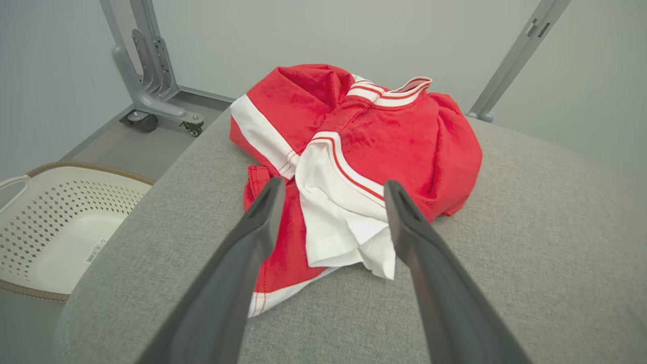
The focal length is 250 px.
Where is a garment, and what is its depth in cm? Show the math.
Position in the image: (394, 137)
Endpoints: (243, 193), (478, 174)
Apparent span = √((478 − 243)² + (193 − 174)²) = 236 px
Physical span ≈ 23.1 cm
Distance = focal length × physical span ÷ apparent span = 250 × 23.1 ÷ 236 = 24.5 cm
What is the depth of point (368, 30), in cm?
60.1
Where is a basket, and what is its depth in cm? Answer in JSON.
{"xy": [65, 228], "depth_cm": 51.3}
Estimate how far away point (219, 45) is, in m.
0.69
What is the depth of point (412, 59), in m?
0.63
